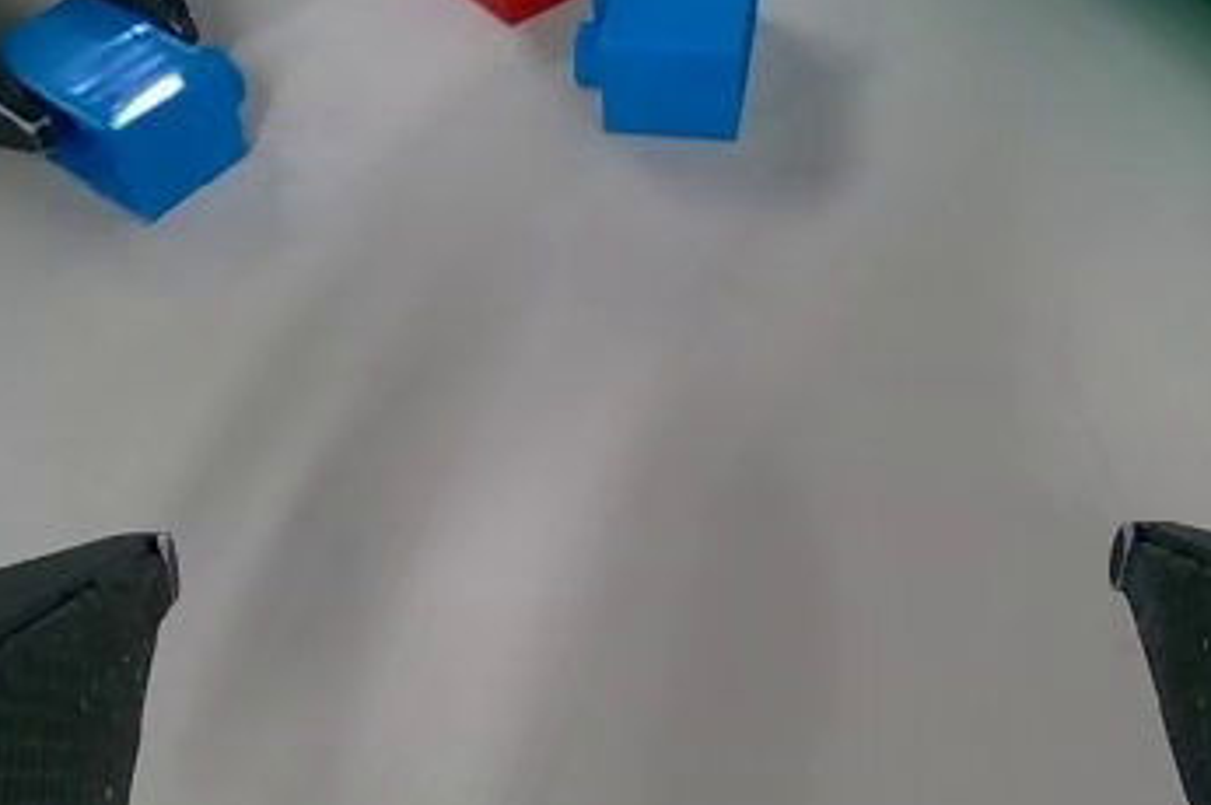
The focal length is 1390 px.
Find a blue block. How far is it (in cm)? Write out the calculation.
Location: (663, 47)
Endpoints: (591, 23), (755, 33)
Span in pixels = sqrt((755 - 591)^2 + (33 - 23)^2) = 164 px
Actual span: about 2.3 cm
Distance from the camera = focal length * actual span / span in pixels = 1390 * 2.3 / 164 = 19.5 cm
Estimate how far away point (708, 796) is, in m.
0.141
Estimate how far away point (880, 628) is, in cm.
15.2
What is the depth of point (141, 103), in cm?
19.4
